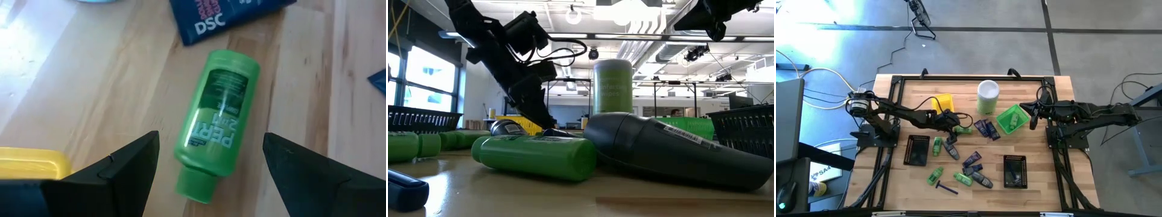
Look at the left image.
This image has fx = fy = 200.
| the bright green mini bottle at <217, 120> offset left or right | 0.4 cm right |
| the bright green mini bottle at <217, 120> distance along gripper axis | 1.2 cm |
